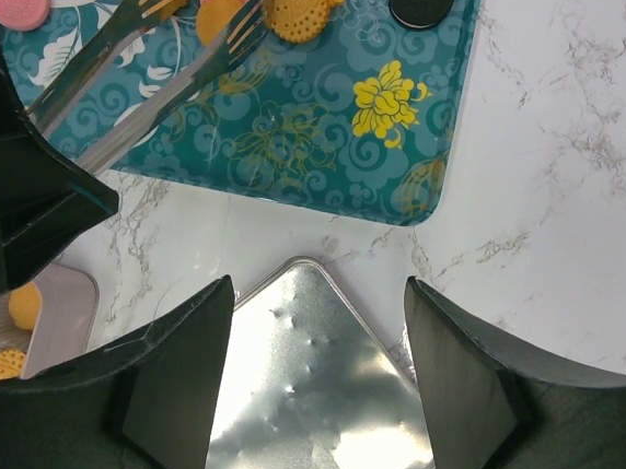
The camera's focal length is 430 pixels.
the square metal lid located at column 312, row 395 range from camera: 0.312m.
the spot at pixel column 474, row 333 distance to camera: 0.094m.
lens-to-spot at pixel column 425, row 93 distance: 0.307m.
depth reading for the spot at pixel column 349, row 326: 0.311m.
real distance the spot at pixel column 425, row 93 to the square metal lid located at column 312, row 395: 0.235m.
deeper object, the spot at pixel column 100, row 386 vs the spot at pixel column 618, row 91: The spot at pixel column 618, row 91.
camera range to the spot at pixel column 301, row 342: 0.315m.
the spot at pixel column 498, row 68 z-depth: 0.305m.
